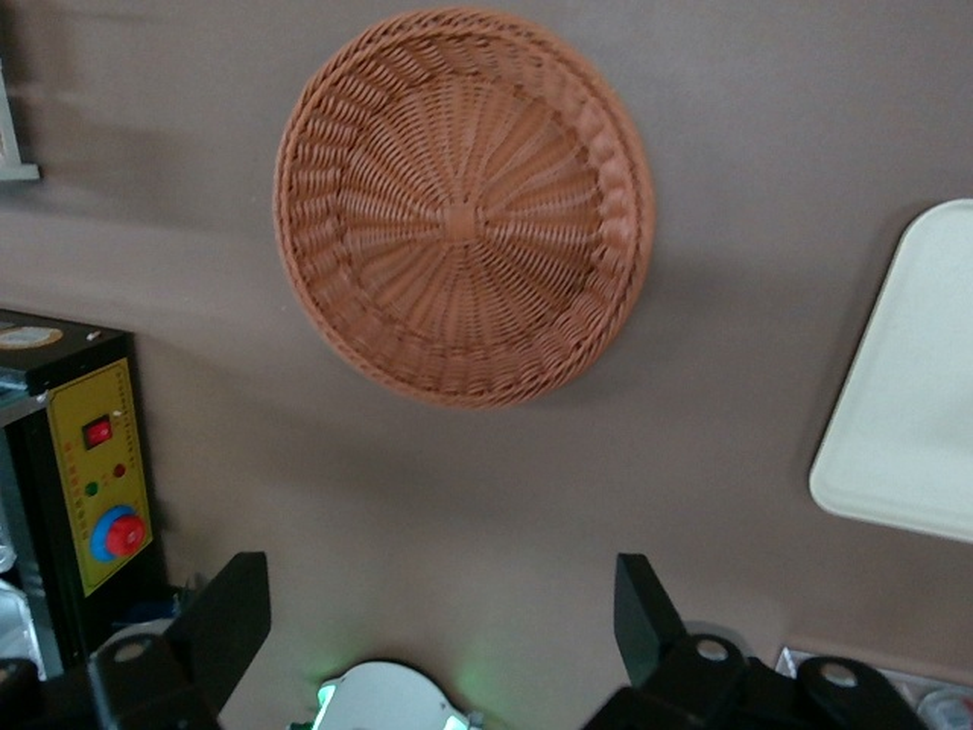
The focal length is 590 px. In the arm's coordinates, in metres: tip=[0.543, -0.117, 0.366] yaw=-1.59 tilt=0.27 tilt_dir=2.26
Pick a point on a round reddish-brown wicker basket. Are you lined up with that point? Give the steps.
Round reddish-brown wicker basket: at (464, 204)
Where the gripper would land: (560, 296)
Offset right in the image ≈ -0.081 m
Offset up in the image ≈ 0.072 m
Image right, in the arm's axes = (cos(yaw), sin(yaw)) = (cos(-1.59), sin(-1.59)) = (-0.019, -1.000)
Image up, in the arm's axes = (-sin(yaw), cos(yaw)) = (1.000, -0.019)
Move = offset right · image right + offset up · image up = -0.081 · (-0.019, -1.000) + 0.072 · (1.000, -0.019) = (0.074, 0.080) m
Goal = tip + move = (0.543, -0.117) + (0.074, 0.080) = (0.617, -0.037) m
Length of the move = √(0.074² + 0.080²) = 0.109 m
Lined up (within 0.02 m)? 0.109 ≥ 0.02, so no
